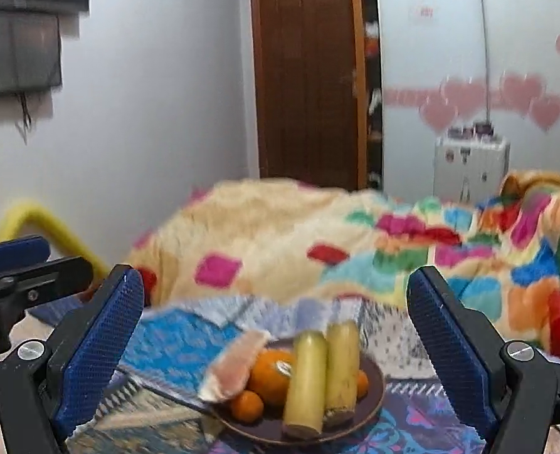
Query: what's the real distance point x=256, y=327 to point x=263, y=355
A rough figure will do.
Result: Just about 27 cm.
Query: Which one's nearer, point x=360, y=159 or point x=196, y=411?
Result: Point x=196, y=411 is closer to the camera.
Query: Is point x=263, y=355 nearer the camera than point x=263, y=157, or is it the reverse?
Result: Point x=263, y=355 sits closer.
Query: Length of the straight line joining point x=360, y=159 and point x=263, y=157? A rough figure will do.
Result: Just about 107 cm.
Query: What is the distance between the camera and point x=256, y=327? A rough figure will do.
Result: Roughly 67 cm from the viewpoint.
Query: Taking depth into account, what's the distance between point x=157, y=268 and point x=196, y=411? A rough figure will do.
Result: I get 53 cm.
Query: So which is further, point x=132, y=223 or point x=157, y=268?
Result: Point x=132, y=223 is more distant.
